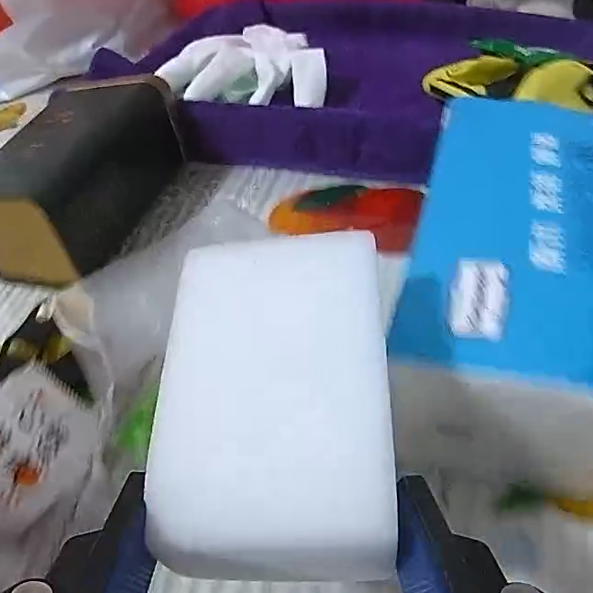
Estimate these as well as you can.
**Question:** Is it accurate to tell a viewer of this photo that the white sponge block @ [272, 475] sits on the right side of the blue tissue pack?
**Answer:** no

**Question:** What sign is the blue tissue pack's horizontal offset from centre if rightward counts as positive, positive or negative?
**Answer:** positive

